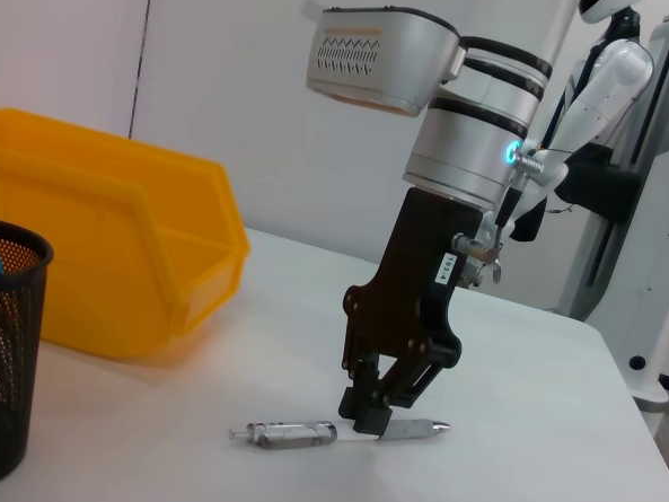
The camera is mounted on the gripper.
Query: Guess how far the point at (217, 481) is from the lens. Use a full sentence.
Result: The z-distance from the camera to the point at (217, 481) is 0.351 m.
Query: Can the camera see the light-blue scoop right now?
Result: No.
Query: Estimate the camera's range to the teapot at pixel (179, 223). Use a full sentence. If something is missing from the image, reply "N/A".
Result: N/A
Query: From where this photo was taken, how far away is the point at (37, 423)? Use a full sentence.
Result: The point at (37, 423) has a depth from the camera of 0.362 m.
